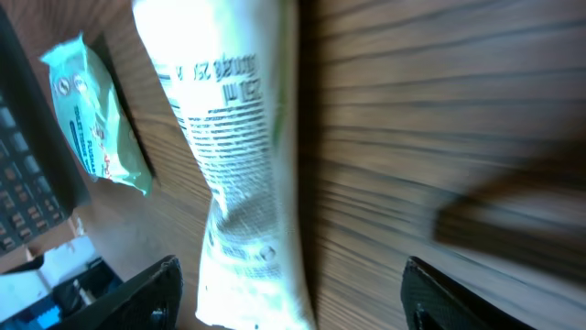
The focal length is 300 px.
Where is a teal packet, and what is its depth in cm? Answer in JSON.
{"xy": [92, 120], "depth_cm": 22.7}
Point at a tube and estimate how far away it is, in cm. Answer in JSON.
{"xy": [221, 42], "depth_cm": 8.6}
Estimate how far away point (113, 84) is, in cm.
22.5
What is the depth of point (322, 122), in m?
0.116
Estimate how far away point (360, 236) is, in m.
0.126
